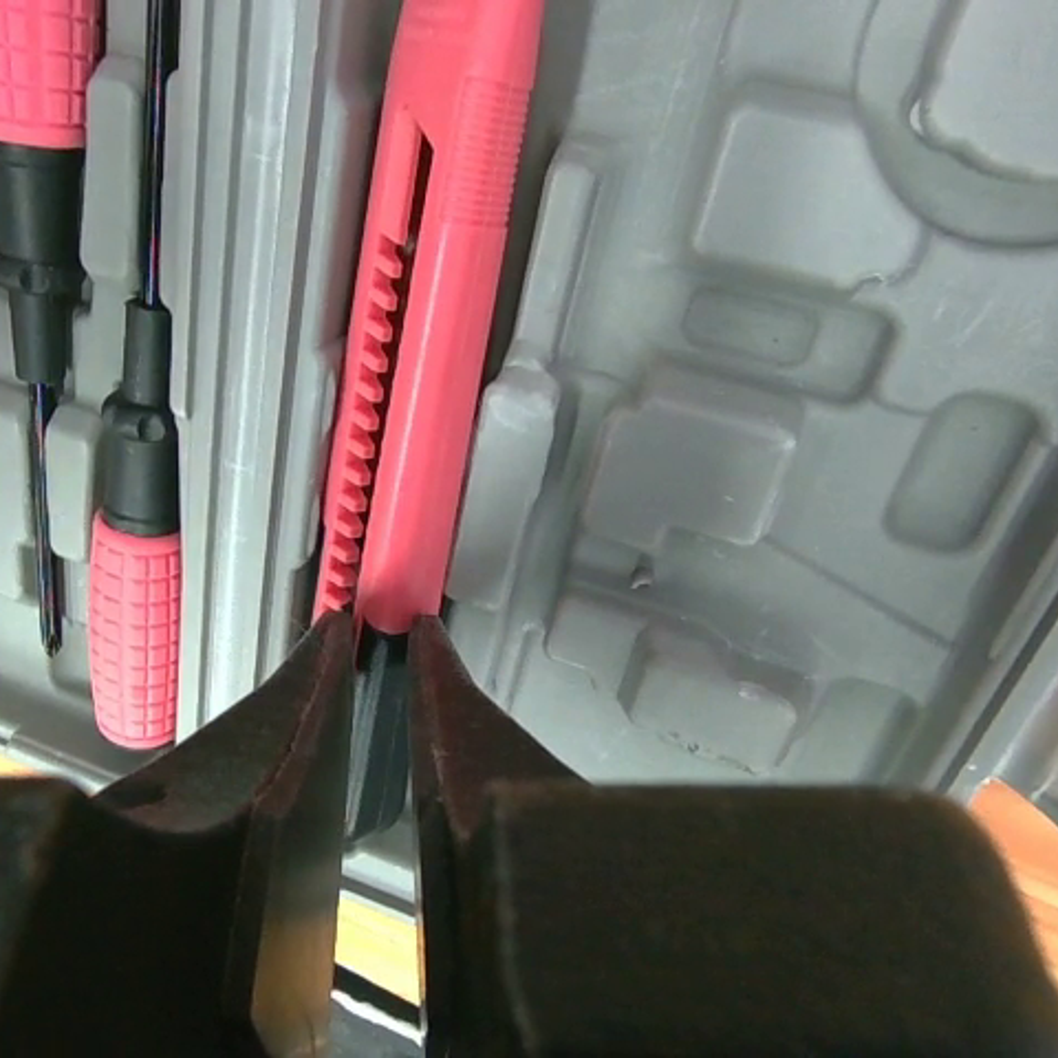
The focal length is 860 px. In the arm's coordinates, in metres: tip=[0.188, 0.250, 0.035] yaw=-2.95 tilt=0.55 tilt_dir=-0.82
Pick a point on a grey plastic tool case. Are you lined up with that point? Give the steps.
Grey plastic tool case: at (794, 534)
Spot straight below the gripper: (382, 635)
Offset right in the picture ≈ 0.064 m
Offset up in the picture ≈ 0.022 m
Picture right, in the arm's axes = (cos(yaw), sin(yaw)) = (cos(-2.95), sin(-2.95)) = (-0.982, -0.190)
Picture up, in the arm's axes = (-sin(yaw), cos(yaw)) = (0.190, -0.982)
Move = offset right · picture right + offset up · picture up = 0.064 · (-0.982, -0.190) + 0.022 · (0.190, -0.982) = (-0.059, -0.034) m
Target = tip + move = (0.188, 0.250) + (-0.059, -0.034) = (0.129, 0.216) m
Length of the move = √((-0.059)² + (-0.034)²) = 0.068 m
Lined up (within 0.02 m)? 0.068 ≥ 0.02, so no
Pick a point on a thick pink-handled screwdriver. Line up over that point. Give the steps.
Thick pink-handled screwdriver: at (133, 607)
Spot straight below the gripper: (382, 635)
Offset right in the picture ≈ -0.052 m
Offset up in the picture ≈ -0.004 m
Picture right, in the arm's axes = (cos(yaw), sin(yaw)) = (cos(-2.95), sin(-2.95)) = (-0.982, -0.190)
Picture up, in the arm's axes = (-sin(yaw), cos(yaw)) = (0.190, -0.982)
Move = offset right · picture right + offset up · picture up = -0.052 · (-0.982, -0.190) + (-0.004) · (0.190, -0.982) = (0.050, 0.014) m
Target = tip + move = (0.188, 0.250) + (0.050, 0.014) = (0.238, 0.264) m
Length of the move = √(0.050² + 0.014²) = 0.052 m
Lined up before moving (within 0.02 m)? 0.052 ≥ 0.02, so no
